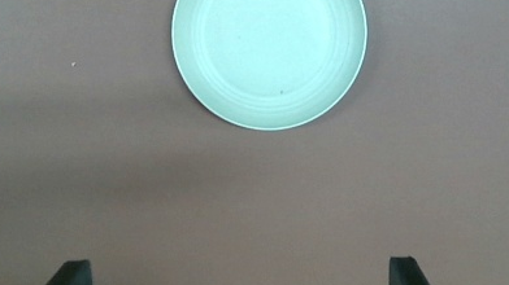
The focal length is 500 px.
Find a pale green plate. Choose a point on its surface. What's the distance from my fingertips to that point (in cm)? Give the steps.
Where the fingertips would meet: at (241, 268), depth ~ 16.4 cm
Pale green plate: at (269, 18), depth ~ 59.7 cm
Ahead = object depth - fingertip depth = 59.7 - 16.4 = 43.3 cm
Right of the fingertips ~ 0.5 cm
Down from the fingertips ~ -14.0 cm
Distance = sqrt(ahead**2 + right**2 + down**2) = sqrt(43.3**2 + 0.5**2 + (-14.0)**2) = 45.5 cm
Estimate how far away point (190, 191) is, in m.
0.62
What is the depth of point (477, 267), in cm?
64.3
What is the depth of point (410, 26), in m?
0.60
